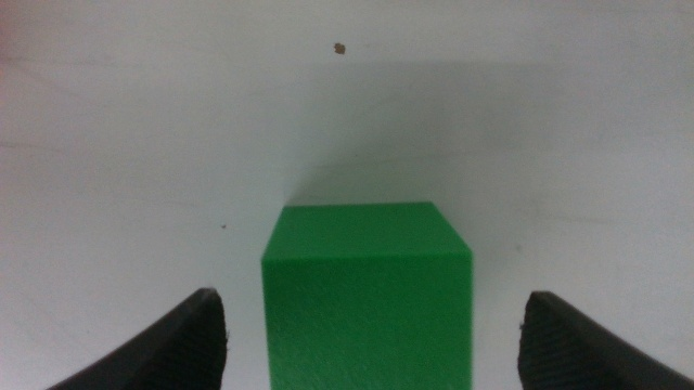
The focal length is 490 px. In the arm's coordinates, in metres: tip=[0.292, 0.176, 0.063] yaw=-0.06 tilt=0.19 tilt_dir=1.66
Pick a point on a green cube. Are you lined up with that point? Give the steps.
Green cube: at (367, 293)
Spot straight below the gripper: (374, 322)
Error right in the image ~ -0.001 m
Error up in the image ~ 0.008 m
Image right, in the arm's axes = (cos(yaw), sin(yaw)) = (cos(-0.06), sin(-0.06)) = (0.998, -0.060)
Image up, in the arm's axes = (-sin(yaw), cos(yaw)) = (0.060, 0.998)
Move = error right * image right + error up * image up = -0.001 * (0.998, -0.060) + 0.008 * (0.060, 0.998) = (-0.001, 0.008) m
Goal = tip + move = (0.292, 0.176) + (-0.001, 0.008) = (0.291, 0.184) m
Length of the move = sqrt((-0.001)**2 + 0.008**2) = 0.008 m
Lined up (within 0.02 m)? 0.008 < 0.02, so yes
